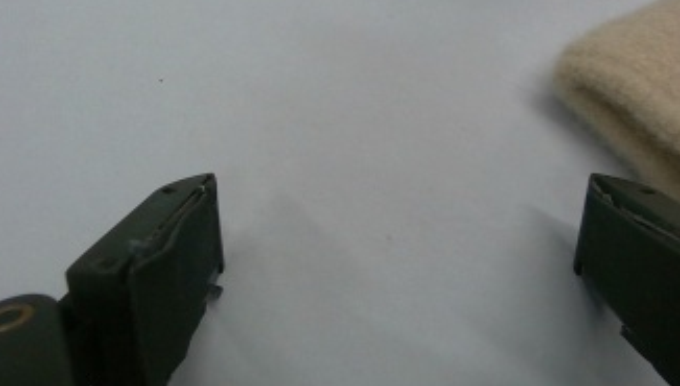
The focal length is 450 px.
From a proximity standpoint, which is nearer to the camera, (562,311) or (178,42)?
(562,311)

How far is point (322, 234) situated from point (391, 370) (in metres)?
0.033

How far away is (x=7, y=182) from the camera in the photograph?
0.382 ft

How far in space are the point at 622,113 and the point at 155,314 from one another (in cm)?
11.1

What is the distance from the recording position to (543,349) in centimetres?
9.4

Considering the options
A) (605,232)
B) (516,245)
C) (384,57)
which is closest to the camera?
(605,232)

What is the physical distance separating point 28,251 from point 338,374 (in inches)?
3.04

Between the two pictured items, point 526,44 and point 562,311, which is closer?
point 562,311

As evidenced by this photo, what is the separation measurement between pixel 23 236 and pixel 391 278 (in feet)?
0.285

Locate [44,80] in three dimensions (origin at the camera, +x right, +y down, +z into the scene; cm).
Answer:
(-8.4, -3.2, 13.1)

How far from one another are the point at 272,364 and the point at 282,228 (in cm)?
3.0

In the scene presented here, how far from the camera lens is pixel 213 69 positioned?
0.130 meters

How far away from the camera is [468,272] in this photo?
0.102m

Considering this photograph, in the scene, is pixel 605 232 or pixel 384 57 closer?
pixel 605 232

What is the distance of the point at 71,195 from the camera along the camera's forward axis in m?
0.114

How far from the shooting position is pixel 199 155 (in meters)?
0.118

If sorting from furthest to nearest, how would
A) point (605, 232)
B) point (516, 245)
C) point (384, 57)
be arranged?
point (384, 57) > point (516, 245) > point (605, 232)

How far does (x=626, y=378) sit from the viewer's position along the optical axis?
0.091m

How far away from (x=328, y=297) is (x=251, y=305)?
0.017 m

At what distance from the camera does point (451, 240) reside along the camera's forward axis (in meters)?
0.105

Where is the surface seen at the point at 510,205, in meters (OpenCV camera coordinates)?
(0.041, 0.003, 0.108)

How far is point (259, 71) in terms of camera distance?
0.129 meters

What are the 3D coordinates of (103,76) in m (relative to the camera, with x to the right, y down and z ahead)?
(-0.068, -0.034, 0.131)
